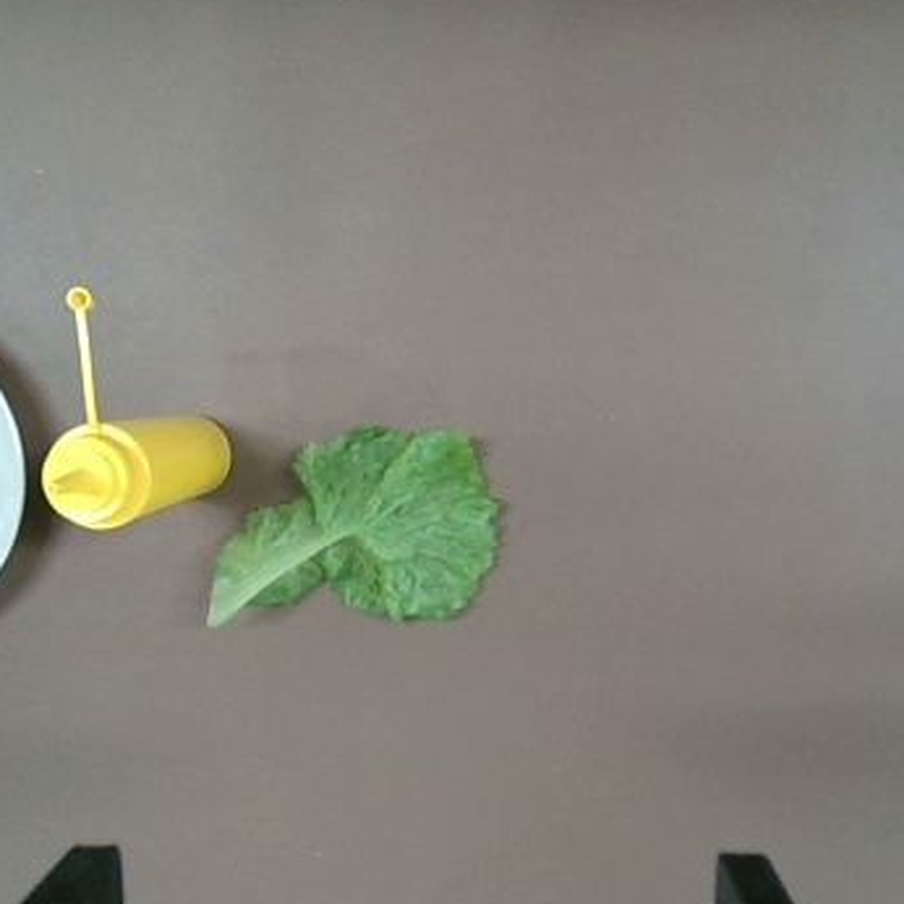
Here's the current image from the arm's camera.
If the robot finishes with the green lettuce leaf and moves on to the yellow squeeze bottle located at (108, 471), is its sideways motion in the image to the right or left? left
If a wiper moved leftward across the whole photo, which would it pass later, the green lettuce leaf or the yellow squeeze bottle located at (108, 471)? the yellow squeeze bottle
